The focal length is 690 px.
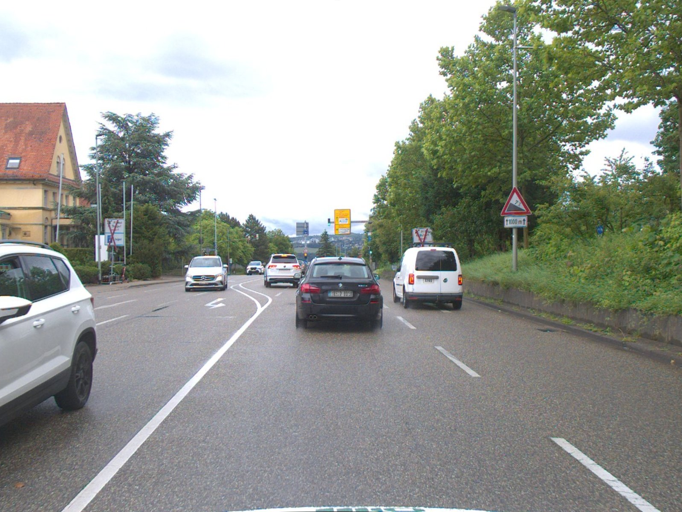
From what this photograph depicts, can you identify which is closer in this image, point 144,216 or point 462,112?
point 462,112

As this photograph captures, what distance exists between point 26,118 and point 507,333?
66712 mm

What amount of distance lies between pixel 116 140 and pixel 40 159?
859 centimetres

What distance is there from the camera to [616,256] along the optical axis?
15.5m

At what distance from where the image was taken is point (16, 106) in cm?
6964

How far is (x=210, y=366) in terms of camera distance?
9.55 meters

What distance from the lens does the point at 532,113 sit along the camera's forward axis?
89.4 feet

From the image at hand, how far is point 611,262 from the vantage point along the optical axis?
14.5 metres

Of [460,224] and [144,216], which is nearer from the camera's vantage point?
[460,224]

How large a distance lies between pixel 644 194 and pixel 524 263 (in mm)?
4075

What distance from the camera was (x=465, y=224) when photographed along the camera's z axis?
3116 centimetres

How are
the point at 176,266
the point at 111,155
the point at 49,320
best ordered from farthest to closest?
the point at 176,266, the point at 111,155, the point at 49,320

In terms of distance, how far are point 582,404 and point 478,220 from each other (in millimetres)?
24543

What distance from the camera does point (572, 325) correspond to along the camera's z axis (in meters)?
15.0

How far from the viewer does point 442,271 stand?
780 inches

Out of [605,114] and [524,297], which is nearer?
[524,297]

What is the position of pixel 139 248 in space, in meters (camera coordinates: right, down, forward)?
(-15.86, -0.53, 54.07)

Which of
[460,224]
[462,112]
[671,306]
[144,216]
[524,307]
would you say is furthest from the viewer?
[144,216]

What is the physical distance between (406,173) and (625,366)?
35517 millimetres

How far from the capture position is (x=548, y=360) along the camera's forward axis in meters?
10.4

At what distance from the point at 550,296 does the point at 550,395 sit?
33.7 feet

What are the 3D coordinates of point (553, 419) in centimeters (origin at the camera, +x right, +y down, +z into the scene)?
(201, 147, 655)

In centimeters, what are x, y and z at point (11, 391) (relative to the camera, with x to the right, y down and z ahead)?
(-244, 95, 509)
